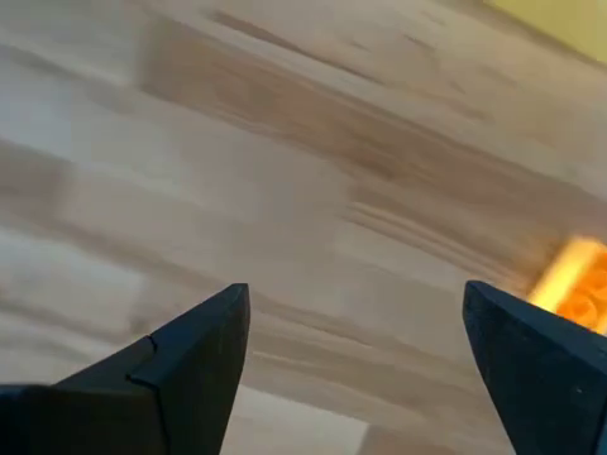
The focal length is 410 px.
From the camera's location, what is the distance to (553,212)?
0.216 meters

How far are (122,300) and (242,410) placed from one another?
3.53 inches

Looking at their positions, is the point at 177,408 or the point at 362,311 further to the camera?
the point at 362,311

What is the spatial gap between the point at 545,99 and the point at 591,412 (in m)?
0.194

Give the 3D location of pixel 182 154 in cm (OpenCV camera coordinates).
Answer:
(-6.1, -3.7, 21.2)

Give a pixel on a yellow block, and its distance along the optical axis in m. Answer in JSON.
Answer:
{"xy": [587, 285], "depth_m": 0.201}

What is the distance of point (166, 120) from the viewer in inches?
8.26

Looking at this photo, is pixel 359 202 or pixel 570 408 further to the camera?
pixel 359 202

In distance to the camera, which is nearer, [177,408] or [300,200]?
[177,408]

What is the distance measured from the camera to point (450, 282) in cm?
22.2

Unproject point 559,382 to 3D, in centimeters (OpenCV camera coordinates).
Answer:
(4.4, 2.7, 6.8)

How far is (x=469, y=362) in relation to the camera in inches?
8.98

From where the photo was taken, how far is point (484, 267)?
0.220m

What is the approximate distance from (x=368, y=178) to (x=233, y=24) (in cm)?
10.2

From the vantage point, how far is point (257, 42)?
0.204 m

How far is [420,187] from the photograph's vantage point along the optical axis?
8.44 inches

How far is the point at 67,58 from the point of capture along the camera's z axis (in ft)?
0.675

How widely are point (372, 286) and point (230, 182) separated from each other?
3.67 inches
